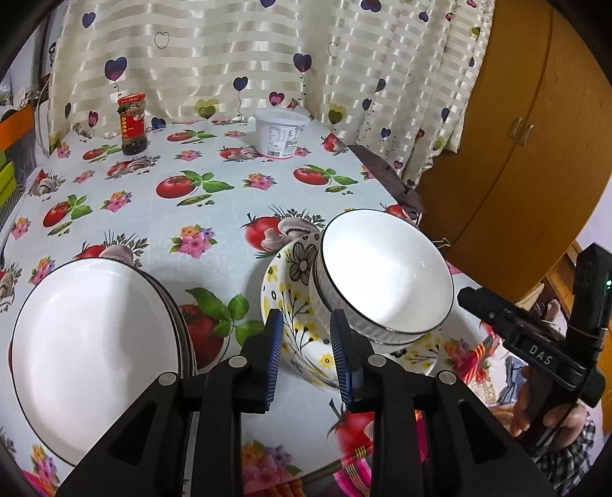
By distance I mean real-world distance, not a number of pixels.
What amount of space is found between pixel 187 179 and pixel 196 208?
88mm

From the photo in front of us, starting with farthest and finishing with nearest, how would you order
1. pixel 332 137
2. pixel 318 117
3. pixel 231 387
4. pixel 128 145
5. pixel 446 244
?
pixel 446 244
pixel 318 117
pixel 332 137
pixel 128 145
pixel 231 387

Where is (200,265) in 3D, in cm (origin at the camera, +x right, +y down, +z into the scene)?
(-11.5, 0.9, 24.3)

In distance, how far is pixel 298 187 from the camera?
0.392 metres

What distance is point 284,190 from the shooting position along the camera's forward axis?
1.242 feet

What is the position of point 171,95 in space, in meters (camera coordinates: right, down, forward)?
(-0.350, -0.427, 0.437)

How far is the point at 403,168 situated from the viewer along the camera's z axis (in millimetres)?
929

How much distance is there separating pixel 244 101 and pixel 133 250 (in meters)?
0.549

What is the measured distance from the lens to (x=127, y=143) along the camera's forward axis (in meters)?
0.356

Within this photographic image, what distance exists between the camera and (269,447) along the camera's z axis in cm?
14.0

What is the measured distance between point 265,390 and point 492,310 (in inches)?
6.87

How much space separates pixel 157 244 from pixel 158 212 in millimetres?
66

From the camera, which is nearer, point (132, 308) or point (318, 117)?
point (132, 308)

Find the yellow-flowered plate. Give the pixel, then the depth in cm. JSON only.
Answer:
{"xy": [295, 306], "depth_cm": 22.2}

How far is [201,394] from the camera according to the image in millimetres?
66

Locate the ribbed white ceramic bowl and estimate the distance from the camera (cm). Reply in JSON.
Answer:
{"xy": [386, 275], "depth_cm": 20.7}

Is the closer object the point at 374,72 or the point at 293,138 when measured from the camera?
the point at 293,138

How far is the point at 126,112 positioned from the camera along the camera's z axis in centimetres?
30.5

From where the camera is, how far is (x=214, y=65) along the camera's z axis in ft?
1.398
